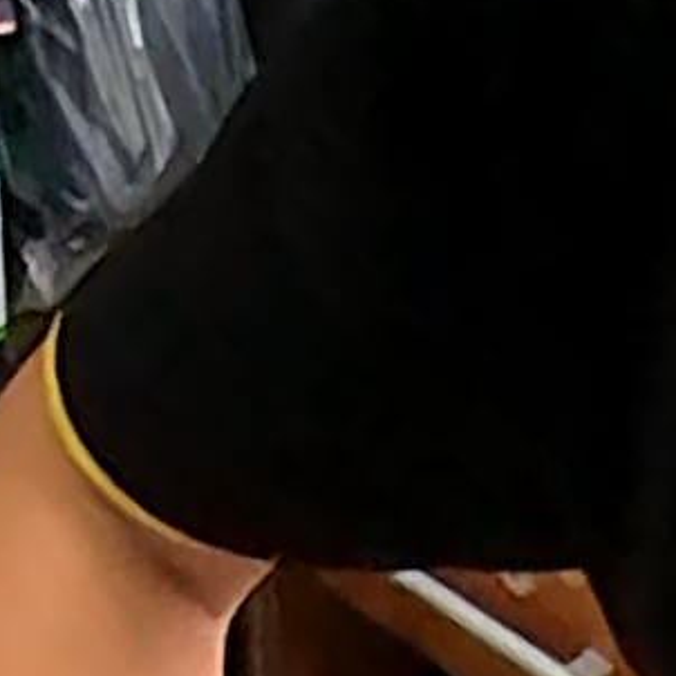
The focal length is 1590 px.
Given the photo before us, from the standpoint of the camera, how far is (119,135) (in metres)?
0.961

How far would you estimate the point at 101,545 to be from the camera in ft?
1.289

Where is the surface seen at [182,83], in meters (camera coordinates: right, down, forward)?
(-0.096, -0.158, 0.988)

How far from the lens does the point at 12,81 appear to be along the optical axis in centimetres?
94.3

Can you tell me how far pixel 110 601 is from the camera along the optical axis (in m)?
0.389

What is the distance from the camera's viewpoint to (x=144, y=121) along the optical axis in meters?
0.974

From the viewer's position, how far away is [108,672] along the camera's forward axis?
0.384 m

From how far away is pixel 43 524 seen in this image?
38.8cm

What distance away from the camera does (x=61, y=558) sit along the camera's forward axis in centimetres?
38.6

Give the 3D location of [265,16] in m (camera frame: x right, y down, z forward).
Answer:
(-0.047, -0.206, 1.015)

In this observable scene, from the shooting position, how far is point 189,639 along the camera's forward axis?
39.6 cm

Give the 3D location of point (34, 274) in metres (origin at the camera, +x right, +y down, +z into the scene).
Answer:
(-0.185, -0.040, 0.998)
